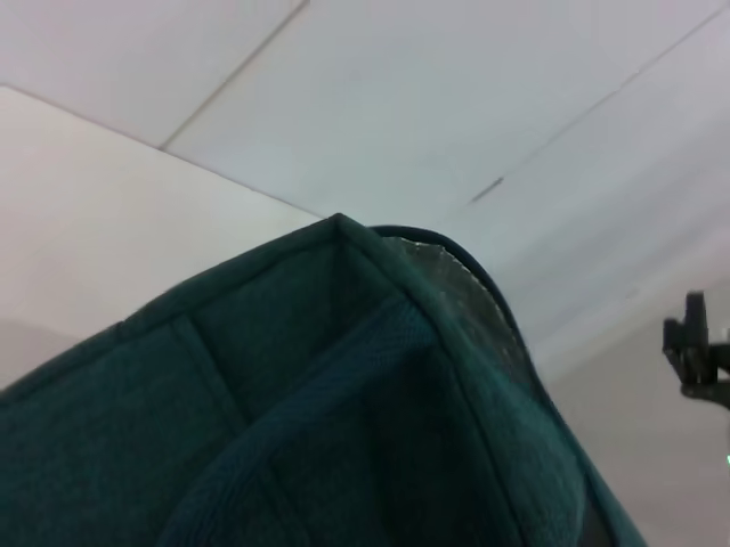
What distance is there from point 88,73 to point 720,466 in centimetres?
157.3

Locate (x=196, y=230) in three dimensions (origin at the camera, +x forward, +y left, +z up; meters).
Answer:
(0.515, 0.119, 0.034)

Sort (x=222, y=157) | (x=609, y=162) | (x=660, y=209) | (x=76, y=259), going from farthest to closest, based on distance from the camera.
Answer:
1. (x=660, y=209)
2. (x=609, y=162)
3. (x=222, y=157)
4. (x=76, y=259)

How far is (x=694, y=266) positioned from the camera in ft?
4.507

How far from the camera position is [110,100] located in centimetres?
46.8

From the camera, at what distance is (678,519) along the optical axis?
157.2 cm

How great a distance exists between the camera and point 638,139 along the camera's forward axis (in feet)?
2.682

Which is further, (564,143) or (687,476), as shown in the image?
(687,476)

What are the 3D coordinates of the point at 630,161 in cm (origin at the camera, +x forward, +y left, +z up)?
(85.6, -33.3, 14.1)

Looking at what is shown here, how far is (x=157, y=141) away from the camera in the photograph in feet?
1.689

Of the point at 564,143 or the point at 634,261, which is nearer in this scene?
the point at 564,143

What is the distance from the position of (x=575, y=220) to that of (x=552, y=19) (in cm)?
41.3

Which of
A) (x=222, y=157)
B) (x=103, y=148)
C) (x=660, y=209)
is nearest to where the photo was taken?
(x=103, y=148)

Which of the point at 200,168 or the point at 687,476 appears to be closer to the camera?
the point at 200,168

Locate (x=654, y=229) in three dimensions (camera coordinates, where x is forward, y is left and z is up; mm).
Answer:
(1099, -465, 74)

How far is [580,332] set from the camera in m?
1.445

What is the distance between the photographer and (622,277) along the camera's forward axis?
124.0cm

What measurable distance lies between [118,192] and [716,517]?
155.8 cm

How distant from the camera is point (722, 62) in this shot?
0.745m

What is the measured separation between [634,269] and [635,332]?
46.7 cm

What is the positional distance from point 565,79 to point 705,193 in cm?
52.1

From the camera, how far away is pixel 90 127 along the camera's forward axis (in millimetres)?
475

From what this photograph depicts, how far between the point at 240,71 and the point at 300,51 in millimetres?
45
